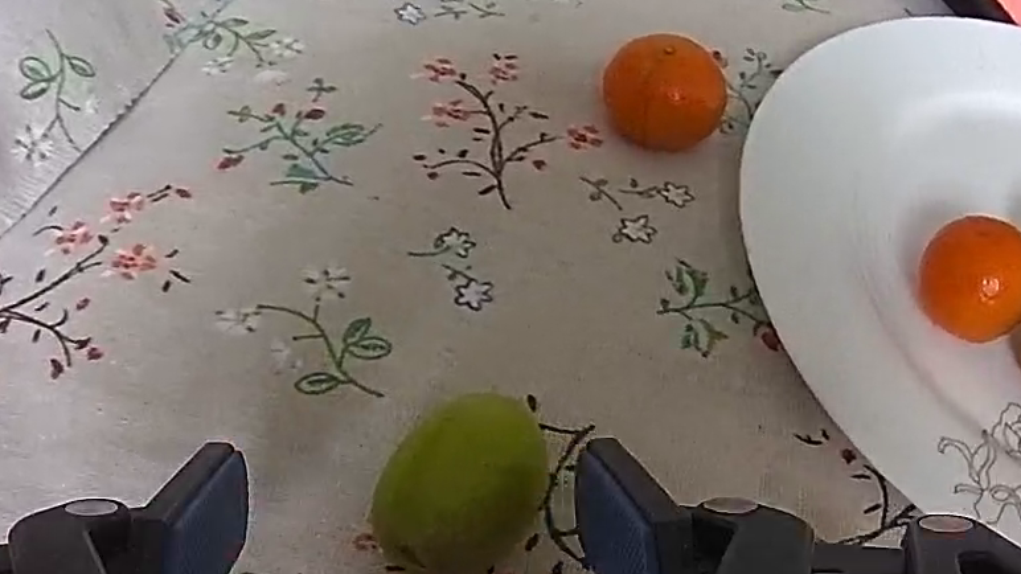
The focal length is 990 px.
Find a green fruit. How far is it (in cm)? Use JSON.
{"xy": [463, 484], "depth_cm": 16.5}
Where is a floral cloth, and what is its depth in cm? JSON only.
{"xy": [360, 199], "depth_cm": 24.0}
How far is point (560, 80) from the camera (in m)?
0.28
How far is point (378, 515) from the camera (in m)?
0.17
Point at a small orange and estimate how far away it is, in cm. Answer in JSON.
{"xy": [661, 85], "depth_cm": 24.8}
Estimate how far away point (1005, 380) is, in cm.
20.2
